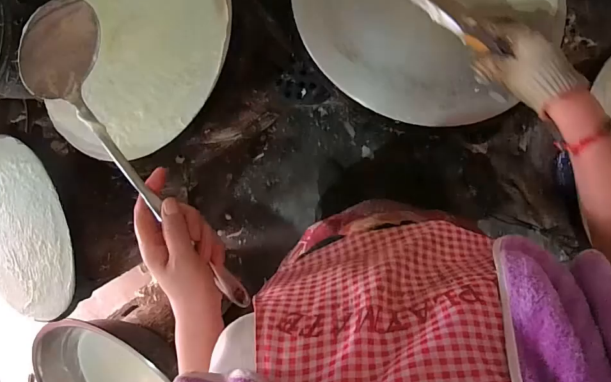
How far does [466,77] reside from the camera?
44.7 centimetres

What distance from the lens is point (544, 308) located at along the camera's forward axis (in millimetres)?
204

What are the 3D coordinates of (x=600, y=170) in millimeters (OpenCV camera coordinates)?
(271, -11, 289)

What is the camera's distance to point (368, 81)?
18.68 inches

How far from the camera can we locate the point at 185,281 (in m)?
0.341

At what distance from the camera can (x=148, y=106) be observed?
52.8 cm

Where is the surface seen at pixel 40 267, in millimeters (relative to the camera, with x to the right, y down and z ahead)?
(-504, 160, 617)

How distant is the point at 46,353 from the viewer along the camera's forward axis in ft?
2.847

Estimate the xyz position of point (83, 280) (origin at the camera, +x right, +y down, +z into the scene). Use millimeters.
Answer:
(-432, 185, 666)

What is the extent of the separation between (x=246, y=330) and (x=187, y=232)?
123mm

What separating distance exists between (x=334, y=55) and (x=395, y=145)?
34.22 inches

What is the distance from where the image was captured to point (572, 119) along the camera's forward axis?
29.9cm

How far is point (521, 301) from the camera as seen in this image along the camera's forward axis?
0.222m

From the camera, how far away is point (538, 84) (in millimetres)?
310
